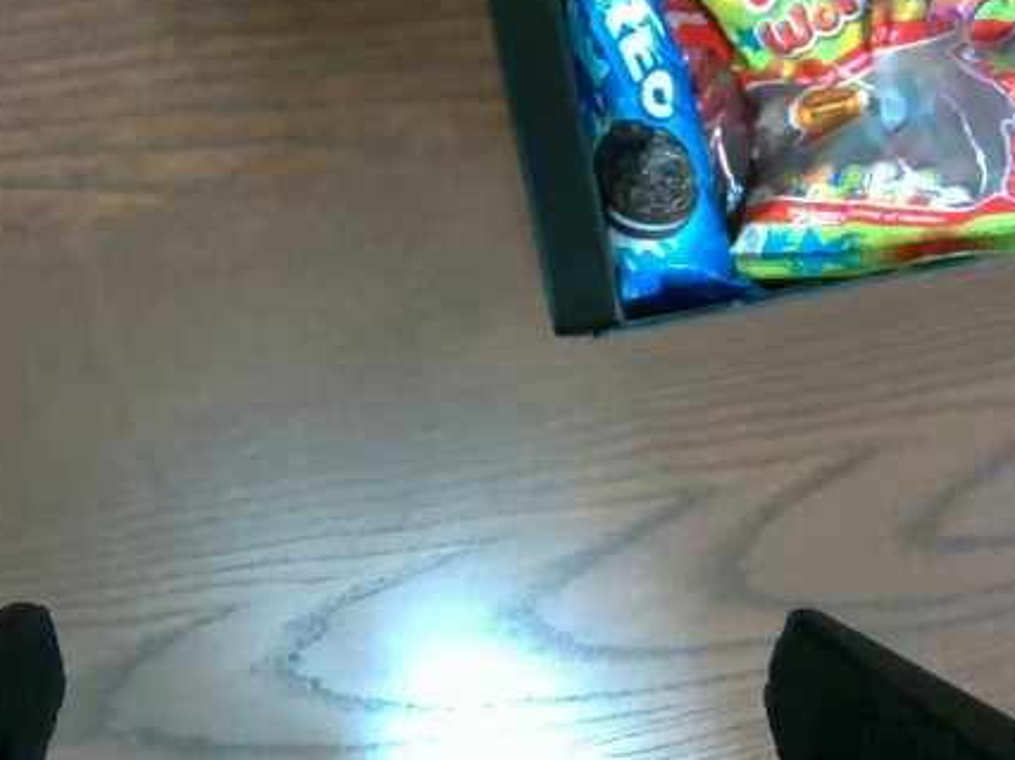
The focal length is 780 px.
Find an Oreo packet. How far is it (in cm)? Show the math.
Location: (665, 217)
Edge pixels: (587, 134), (696, 109)
Size in pixels = √((696 - 587)² + (134 - 109)²) = 112 px
True size ≈ 3.8 cm
Distance from the camera = focal length × true size / size in pixels = 780 × 3.8 / 112 = 26.5 cm
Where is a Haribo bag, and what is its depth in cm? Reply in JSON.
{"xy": [935, 158], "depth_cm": 25.8}
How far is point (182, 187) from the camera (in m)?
0.336
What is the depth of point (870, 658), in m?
0.076
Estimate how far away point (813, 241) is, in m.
0.282
